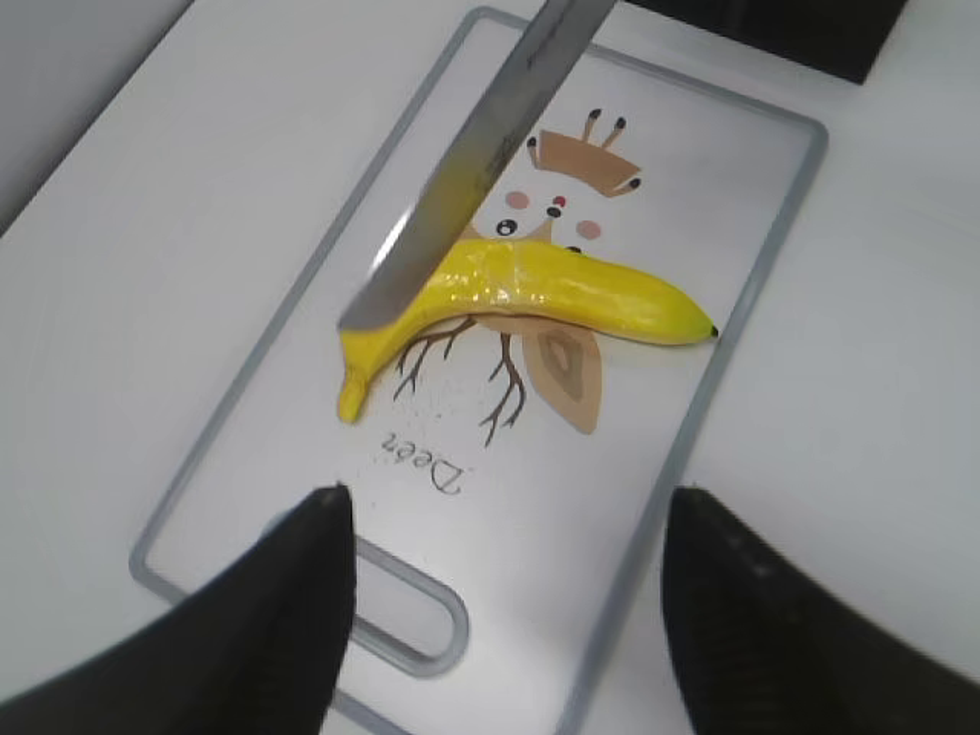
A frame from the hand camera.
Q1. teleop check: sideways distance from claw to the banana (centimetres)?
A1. Left: 0.7 cm

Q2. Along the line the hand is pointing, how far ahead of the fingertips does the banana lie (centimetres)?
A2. Approx. 24.9 cm

